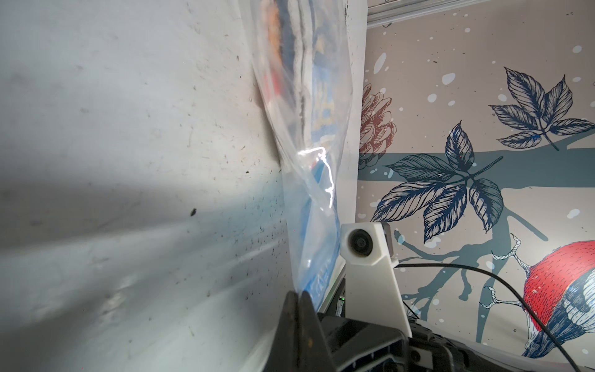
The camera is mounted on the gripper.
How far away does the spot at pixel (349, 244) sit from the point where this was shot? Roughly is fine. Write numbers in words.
eighteen centimetres
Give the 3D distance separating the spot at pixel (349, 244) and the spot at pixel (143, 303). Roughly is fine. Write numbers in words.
fourteen centimetres
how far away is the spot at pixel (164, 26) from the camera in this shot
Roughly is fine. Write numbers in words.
nine centimetres
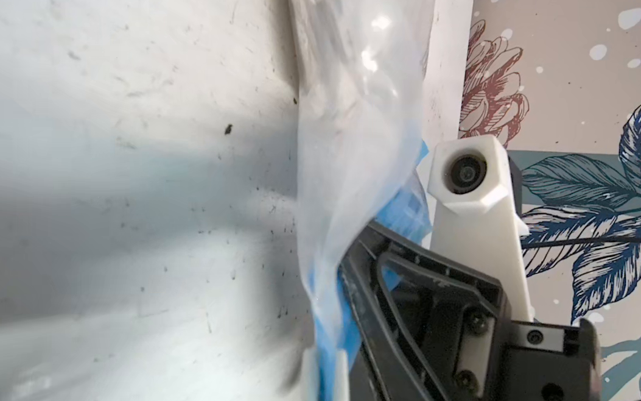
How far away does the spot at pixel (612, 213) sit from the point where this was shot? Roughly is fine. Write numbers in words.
sixty-two centimetres
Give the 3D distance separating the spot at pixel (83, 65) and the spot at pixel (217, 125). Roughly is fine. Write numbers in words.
four centimetres
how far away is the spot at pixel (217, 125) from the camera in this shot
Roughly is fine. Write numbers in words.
thirteen centimetres
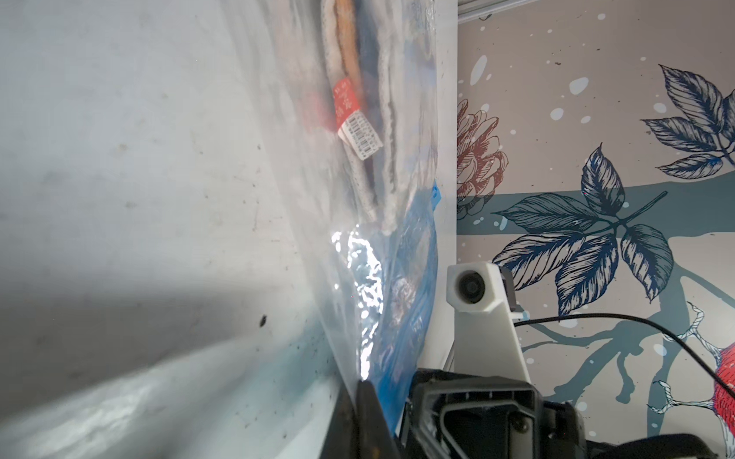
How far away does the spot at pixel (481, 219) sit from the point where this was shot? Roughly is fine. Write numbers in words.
sixty-nine centimetres
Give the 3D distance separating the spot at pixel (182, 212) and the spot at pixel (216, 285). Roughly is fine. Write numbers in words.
two centimetres
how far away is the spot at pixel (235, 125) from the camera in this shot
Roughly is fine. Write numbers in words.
nine centimetres
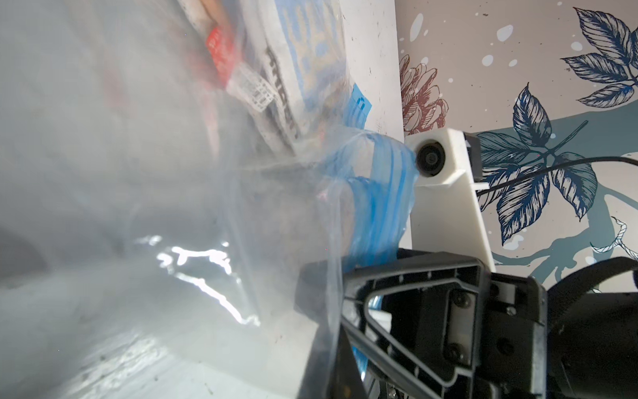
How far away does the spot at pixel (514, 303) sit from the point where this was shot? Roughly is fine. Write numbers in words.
thirteen centimetres
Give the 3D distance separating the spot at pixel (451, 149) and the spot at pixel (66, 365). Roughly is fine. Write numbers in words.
eighteen centimetres
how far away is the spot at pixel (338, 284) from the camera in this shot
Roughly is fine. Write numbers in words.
ten centimetres
